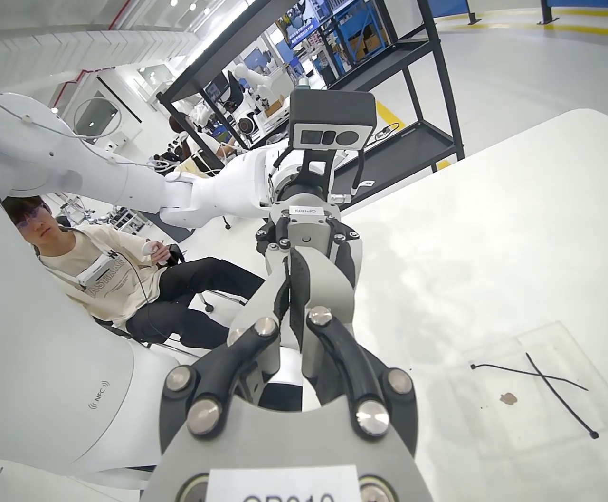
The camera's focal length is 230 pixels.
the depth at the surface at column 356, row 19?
2299 mm
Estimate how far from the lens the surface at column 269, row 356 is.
82 mm
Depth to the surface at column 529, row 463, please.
173 mm
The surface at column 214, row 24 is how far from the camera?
3901 mm
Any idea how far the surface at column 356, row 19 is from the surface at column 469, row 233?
3347 mm
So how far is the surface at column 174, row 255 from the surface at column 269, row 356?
1247 mm
